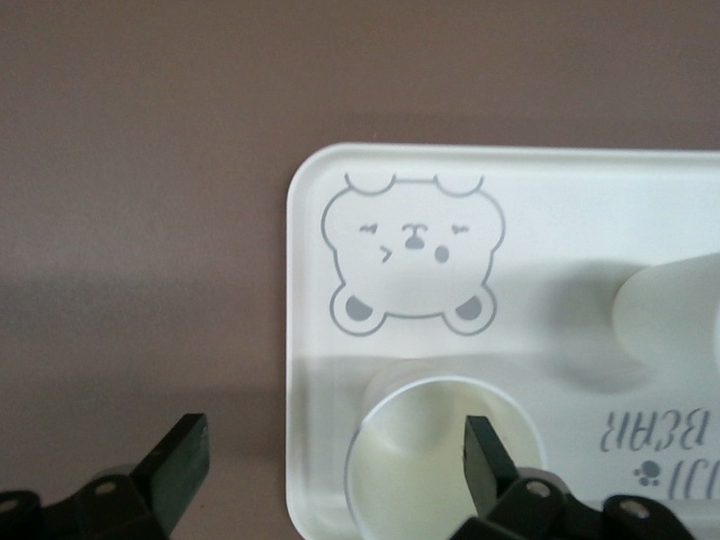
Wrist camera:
Question: Does pixel (x=423, y=172) lie beyond 5 inches of the camera? Yes or no?
Answer: yes

Question: What's the depth of pixel (x=606, y=485) in this frame?
Answer: approx. 9.8 inches

Question: How much distance separates the camera from pixel (x=90, y=407)?
Answer: approx. 9.4 inches

Question: How far is pixel (x=623, y=17) from me, looking through this camera?
Answer: approx. 10.0 inches

